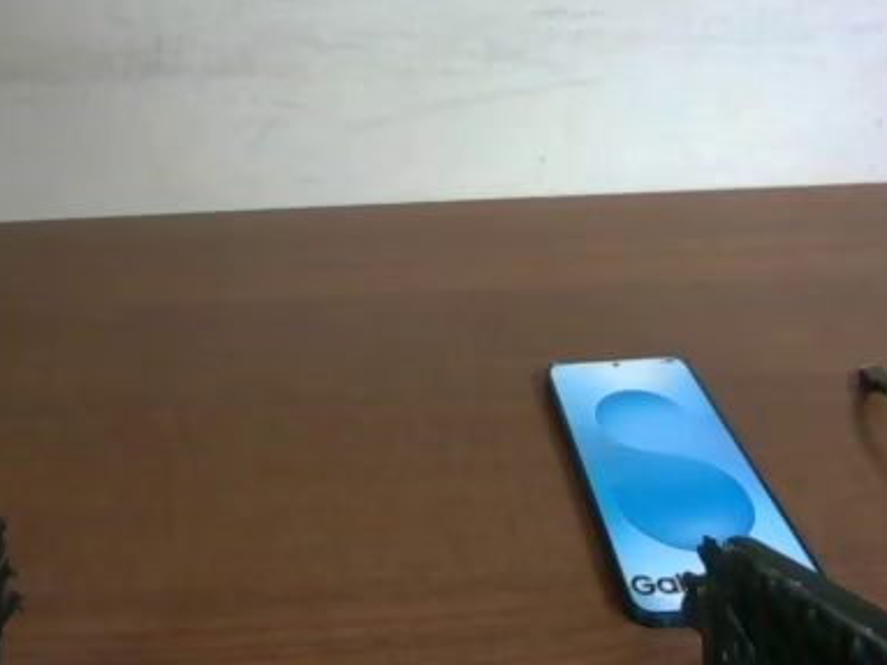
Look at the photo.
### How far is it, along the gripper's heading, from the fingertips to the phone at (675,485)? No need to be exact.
Roughly 19 cm.

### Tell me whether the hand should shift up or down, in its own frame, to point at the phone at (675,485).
Down.

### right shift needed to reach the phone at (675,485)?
Yes

